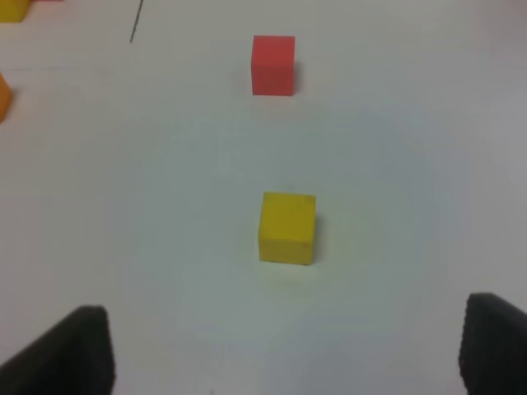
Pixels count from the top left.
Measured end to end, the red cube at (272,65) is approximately 2.2 inches.
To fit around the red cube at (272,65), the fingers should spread 1.6 inches.
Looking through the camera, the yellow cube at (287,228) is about 14.2 inches away.
